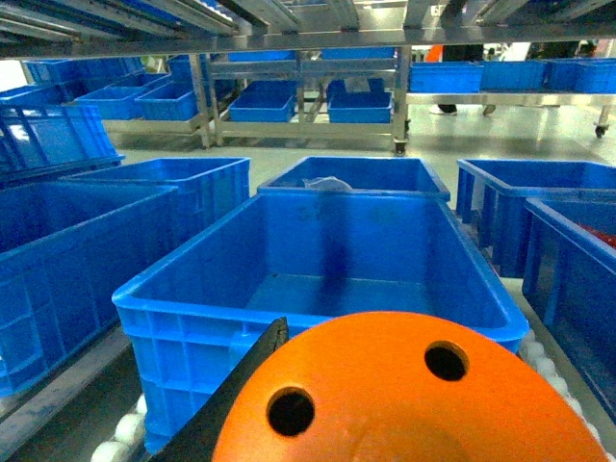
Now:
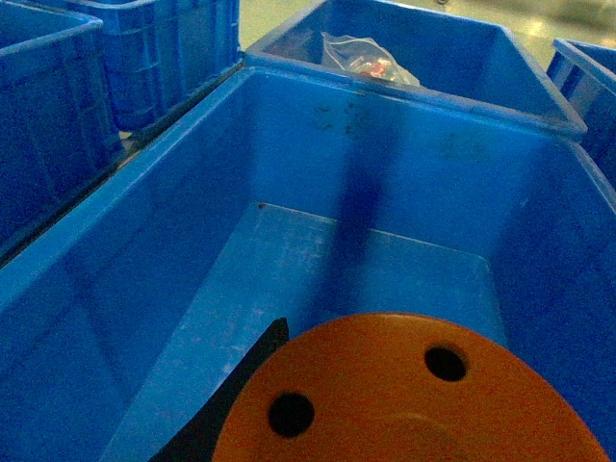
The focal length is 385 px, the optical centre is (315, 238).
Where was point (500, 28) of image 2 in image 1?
[418, 159]
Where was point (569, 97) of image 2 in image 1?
[471, 190]
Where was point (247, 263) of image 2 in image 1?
[269, 302]
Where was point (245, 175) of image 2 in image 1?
[262, 254]
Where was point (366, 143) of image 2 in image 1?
[330, 223]
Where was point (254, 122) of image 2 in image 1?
[265, 222]
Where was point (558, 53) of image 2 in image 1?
[460, 168]
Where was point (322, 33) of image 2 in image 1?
[303, 179]
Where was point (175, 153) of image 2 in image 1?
[229, 223]
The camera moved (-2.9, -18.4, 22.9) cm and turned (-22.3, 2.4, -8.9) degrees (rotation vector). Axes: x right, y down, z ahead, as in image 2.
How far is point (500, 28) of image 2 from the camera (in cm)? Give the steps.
Same point in image 1: (418, 159)
Lens distortion: small
Without the rotation = (418, 159) rotated by (22.3, -2.4, 8.9) degrees = (442, 2)
Shift in x = 442 - 500 = -58 px
Pixels from centre = 442 - 315 = 127 px
Depth = (focal length × move right - pixels from centre × move ahead) / shift = (385 × (-2.9) - 127 × 22.9) / (-58) = (-1116.5 - 2908.3) / (-58) = -4024.8 / (-58) = 69.4 cm
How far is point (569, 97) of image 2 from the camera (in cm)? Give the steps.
Same point in image 1: (471, 190)
Lens distortion: small
Without the rotation = (471, 190) rotated by (22.3, -2.4, 8.9) degrees = (489, 52)
Shift in x = 489 - 569 = -80 px
Pixels from centre = 489 - 315 = 174 px
Depth = (focal length × move right - pixels from centre × move ahead) / shift = (385 × (-2.9) - 174 × 22.9) / (-80) = (-1116.5 - 3984.6) / (-80) = -5101.1 / (-80) = 63.8 cm
